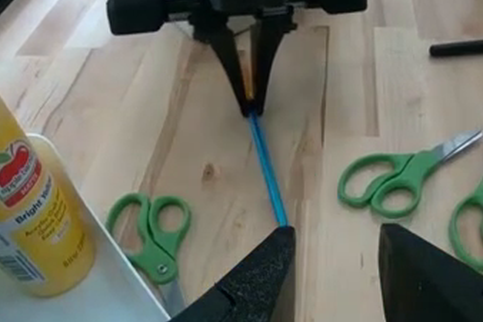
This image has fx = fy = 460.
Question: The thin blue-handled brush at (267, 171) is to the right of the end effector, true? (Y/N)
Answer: N

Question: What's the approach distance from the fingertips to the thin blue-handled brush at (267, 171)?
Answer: 22.1 cm

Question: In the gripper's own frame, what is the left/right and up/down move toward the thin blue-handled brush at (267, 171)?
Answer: left: 3.1 cm, down: 6.6 cm

